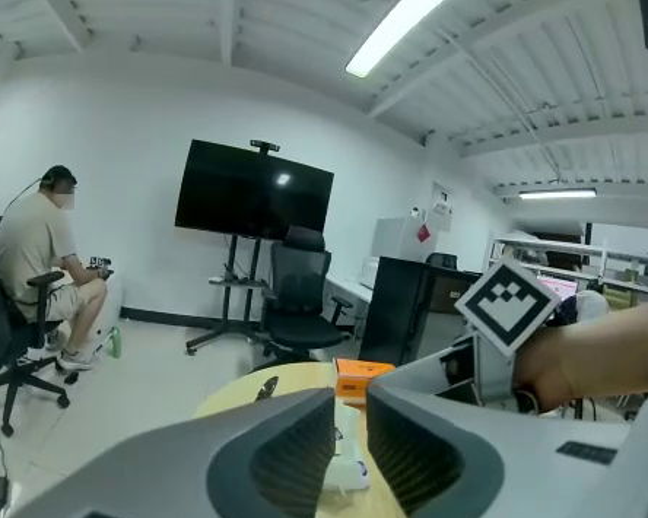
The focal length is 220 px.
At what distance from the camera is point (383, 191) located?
16.995 feet

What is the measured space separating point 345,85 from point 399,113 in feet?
5.26

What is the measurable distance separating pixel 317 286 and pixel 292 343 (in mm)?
1120

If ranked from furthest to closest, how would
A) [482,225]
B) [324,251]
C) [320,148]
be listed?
[482,225] → [320,148] → [324,251]

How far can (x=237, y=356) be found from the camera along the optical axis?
10.572 feet

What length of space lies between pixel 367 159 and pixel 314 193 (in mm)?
2210

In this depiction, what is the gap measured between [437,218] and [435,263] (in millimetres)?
2221

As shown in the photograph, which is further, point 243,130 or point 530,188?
point 530,188

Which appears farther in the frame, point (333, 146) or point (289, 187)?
point (333, 146)

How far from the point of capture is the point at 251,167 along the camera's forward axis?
327.7 cm

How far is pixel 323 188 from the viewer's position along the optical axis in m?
3.66

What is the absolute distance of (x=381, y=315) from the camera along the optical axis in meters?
1.97

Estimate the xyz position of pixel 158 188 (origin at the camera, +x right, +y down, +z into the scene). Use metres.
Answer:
(-3.023, -1.301, 3.516)

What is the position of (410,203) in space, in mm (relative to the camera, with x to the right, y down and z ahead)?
(2288, -1521, 5488)

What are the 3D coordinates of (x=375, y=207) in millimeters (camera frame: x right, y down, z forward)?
(1233, -1253, 5132)

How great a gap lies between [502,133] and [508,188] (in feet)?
9.74

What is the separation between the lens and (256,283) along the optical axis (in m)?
3.35

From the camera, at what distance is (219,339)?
3608 mm

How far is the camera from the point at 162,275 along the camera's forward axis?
11.828ft

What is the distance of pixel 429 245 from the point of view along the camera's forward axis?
14.484 feet

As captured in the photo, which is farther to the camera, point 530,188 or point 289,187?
point 530,188

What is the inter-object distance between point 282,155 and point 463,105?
429.7 centimetres

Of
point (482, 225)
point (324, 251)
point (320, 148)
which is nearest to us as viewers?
point (324, 251)
